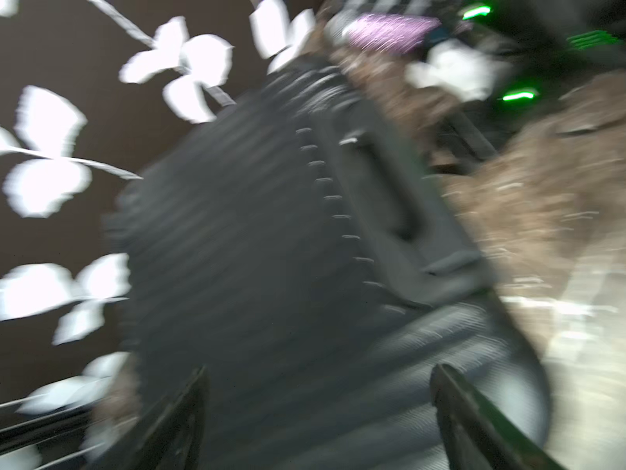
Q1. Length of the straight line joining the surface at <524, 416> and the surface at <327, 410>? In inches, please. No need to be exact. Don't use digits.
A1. Five inches

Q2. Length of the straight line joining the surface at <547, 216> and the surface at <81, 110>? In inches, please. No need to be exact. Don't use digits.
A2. Twenty-five inches

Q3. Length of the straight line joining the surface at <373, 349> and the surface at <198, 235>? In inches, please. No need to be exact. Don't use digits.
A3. Eight inches

